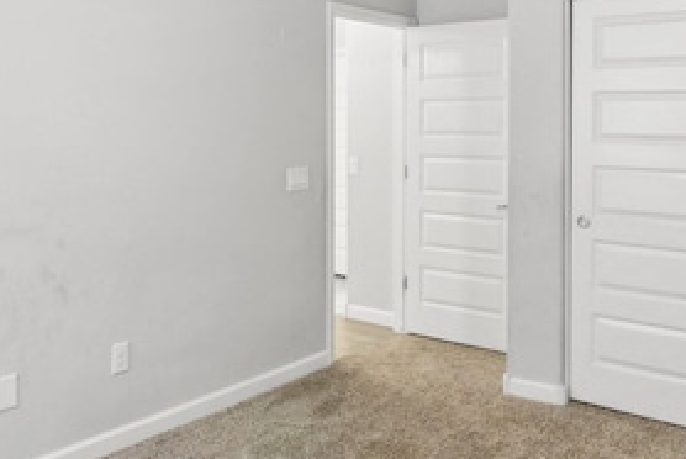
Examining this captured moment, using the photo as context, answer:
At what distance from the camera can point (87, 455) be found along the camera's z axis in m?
3.20

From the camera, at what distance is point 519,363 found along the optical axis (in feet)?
13.0

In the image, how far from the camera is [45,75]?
2.84 meters

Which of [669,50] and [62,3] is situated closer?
[62,3]

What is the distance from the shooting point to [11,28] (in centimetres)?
270

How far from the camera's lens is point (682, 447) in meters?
3.39

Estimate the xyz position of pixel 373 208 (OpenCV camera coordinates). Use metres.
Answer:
(0.21, -0.16, 5.16)

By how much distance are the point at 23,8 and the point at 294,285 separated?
6.73ft

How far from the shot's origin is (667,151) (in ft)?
11.3

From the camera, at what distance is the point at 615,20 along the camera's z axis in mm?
3492

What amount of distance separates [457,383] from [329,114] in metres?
1.61

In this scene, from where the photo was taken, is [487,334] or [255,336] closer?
[255,336]

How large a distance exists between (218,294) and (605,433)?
188 cm

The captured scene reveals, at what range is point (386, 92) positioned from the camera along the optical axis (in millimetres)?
4975

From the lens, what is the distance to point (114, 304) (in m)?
3.23

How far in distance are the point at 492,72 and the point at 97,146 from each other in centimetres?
245

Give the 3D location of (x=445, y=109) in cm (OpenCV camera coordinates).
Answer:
(64, -77, 466)

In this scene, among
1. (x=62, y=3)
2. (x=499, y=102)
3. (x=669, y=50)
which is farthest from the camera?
(x=499, y=102)

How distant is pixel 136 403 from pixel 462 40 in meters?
2.78

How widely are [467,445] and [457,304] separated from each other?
1.52 meters

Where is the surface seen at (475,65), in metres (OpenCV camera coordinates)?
(0.81, -1.02, 4.51)

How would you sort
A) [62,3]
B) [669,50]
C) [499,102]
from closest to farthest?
[62,3] → [669,50] → [499,102]

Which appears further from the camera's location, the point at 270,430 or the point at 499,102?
the point at 499,102
